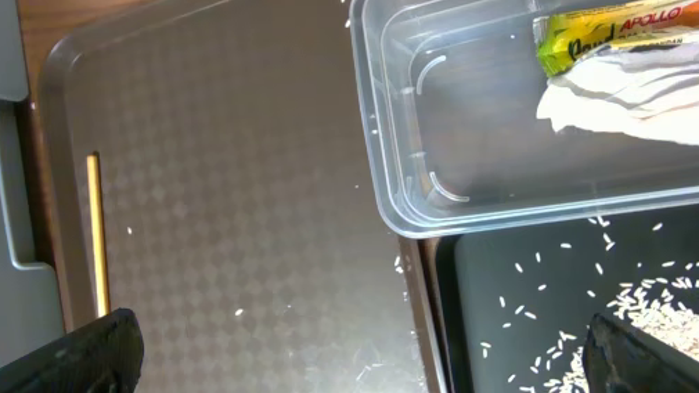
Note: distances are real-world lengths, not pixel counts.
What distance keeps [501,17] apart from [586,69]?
0.064 m

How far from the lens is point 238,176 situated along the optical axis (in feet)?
1.153

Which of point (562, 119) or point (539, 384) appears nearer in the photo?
point (562, 119)

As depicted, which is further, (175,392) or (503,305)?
(175,392)

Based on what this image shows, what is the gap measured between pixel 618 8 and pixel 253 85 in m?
0.250

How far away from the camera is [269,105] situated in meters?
0.344

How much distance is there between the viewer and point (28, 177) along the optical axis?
1.339 ft

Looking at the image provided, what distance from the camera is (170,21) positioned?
0.370 m

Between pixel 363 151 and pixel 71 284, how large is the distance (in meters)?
0.285

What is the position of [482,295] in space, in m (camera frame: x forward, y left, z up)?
(0.301, -0.089, -0.066)

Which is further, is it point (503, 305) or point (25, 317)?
point (25, 317)

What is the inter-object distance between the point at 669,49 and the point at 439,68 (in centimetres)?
13.4

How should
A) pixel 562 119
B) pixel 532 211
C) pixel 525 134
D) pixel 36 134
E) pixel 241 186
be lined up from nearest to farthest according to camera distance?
1. pixel 532 211
2. pixel 562 119
3. pixel 525 134
4. pixel 241 186
5. pixel 36 134

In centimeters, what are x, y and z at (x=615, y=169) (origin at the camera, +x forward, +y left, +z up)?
(27.5, -16.6, 1.7)

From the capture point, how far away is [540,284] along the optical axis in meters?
0.291

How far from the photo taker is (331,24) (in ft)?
1.084

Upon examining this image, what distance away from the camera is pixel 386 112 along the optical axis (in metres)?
0.234

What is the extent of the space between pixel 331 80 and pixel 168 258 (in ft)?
0.640

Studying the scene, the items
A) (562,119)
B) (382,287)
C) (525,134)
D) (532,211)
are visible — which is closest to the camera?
(532,211)

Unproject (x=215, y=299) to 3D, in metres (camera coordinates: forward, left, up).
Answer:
(0.358, 0.106, -0.081)

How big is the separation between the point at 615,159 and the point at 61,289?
1.475ft

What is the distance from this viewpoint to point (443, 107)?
304 mm

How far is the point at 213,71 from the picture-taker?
1.175 feet
